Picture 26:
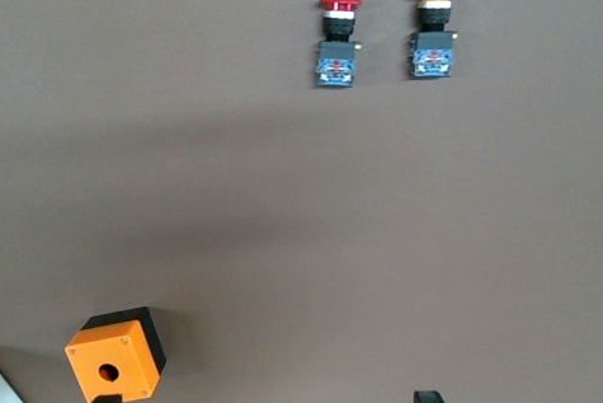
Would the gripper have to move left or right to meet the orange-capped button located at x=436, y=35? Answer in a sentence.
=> Relative to the gripper, the orange-capped button located at x=436, y=35 is on the right.
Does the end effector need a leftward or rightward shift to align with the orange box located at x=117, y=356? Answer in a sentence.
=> To bring the tool in line with the orange box located at x=117, y=356, nudge it left.
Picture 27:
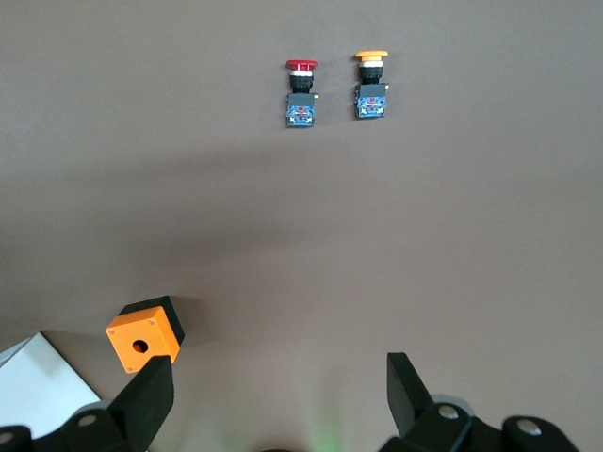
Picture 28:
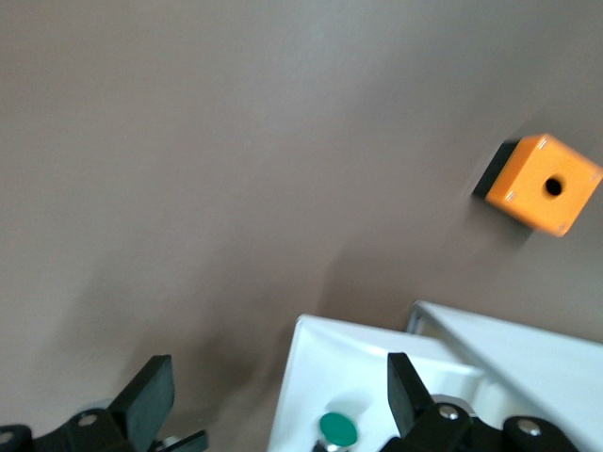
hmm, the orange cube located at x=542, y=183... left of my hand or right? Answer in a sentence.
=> With the gripper as reference, the orange cube located at x=542, y=183 sits to the right.
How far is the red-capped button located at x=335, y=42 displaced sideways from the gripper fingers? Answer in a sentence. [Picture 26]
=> The horizontal offset in the image from the tool tip to the red-capped button located at x=335, y=42 is 45 mm right.
